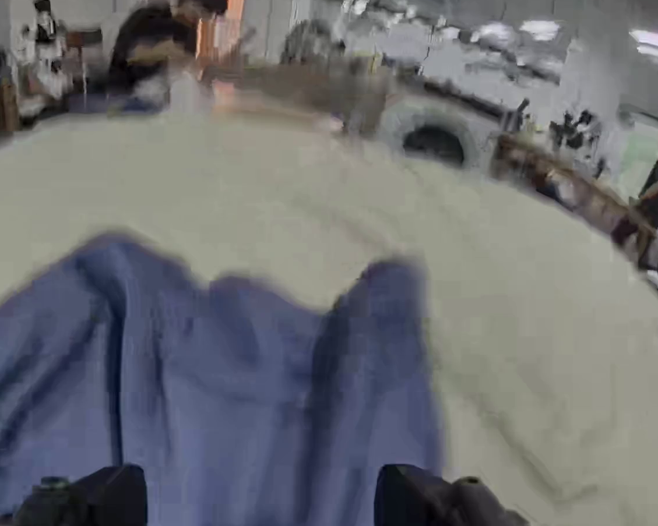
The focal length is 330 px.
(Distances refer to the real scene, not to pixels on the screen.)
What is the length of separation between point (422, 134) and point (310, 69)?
59.5 cm

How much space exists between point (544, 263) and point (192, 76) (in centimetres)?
152.1

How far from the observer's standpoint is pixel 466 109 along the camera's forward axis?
1429mm

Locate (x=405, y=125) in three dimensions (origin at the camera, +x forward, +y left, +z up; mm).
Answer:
(1497, -377, 650)

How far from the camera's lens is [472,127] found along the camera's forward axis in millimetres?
1483

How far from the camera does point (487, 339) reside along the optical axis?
0.971ft

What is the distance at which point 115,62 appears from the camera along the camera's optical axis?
1164mm

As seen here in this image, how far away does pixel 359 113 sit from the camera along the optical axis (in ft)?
4.962

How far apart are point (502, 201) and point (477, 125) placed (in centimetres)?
94.2

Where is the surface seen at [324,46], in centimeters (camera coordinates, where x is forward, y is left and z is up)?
(144.1, -3.3, 106.3)

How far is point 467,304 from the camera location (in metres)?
0.332

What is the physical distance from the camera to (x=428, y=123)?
58.87 inches

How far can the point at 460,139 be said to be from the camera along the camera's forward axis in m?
1.533

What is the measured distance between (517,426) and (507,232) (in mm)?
430

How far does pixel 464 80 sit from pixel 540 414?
1.561 m

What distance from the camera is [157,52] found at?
3.901 ft

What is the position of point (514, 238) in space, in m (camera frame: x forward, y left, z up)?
(0.558, -0.339, 0.055)

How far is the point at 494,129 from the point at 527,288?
141.5cm
